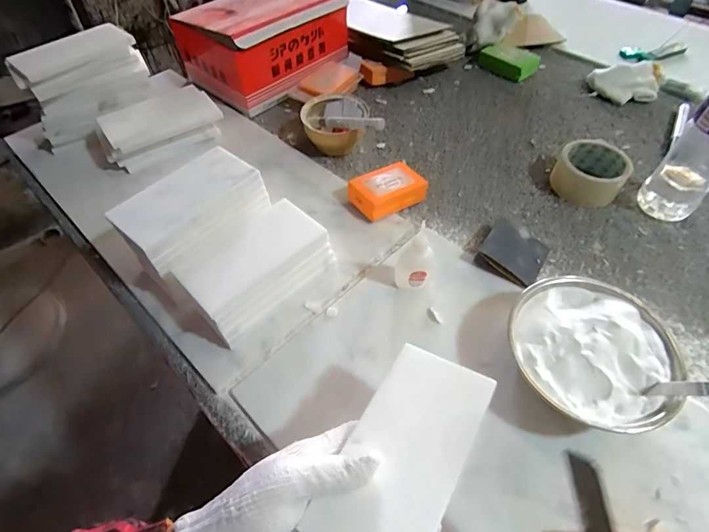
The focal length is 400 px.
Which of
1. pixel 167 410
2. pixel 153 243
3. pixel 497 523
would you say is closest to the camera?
pixel 497 523

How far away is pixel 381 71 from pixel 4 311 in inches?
62.52

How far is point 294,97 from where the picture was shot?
2.296 ft

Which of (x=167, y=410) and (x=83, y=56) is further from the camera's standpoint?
(x=167, y=410)

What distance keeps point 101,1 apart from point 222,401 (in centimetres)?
209.0

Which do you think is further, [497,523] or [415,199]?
[415,199]

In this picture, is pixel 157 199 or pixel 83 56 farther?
pixel 83 56

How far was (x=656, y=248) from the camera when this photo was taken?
515mm

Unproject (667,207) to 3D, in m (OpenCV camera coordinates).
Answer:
(0.416, -0.077, 0.536)

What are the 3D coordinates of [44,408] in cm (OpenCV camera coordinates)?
(-95.8, 44.2, 125.2)

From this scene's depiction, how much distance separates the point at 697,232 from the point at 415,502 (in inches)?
20.83

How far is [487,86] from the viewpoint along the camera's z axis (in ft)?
2.467

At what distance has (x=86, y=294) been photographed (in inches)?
65.03

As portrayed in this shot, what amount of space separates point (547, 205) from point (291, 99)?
0.461 m

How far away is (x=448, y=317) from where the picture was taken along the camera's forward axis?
0.443 meters

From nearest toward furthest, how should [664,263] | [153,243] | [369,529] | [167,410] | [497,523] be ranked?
1. [369,529]
2. [497,523]
3. [153,243]
4. [664,263]
5. [167,410]

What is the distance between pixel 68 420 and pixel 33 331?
33.2cm

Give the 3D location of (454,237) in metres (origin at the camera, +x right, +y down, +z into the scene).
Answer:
(0.131, -0.037, 0.528)

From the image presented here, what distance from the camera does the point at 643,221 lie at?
1.788 feet

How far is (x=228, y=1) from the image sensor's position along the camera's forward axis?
68.8 centimetres

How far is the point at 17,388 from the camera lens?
1258 millimetres

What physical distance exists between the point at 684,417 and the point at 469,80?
2.095 ft

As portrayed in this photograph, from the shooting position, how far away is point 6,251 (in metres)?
1.877
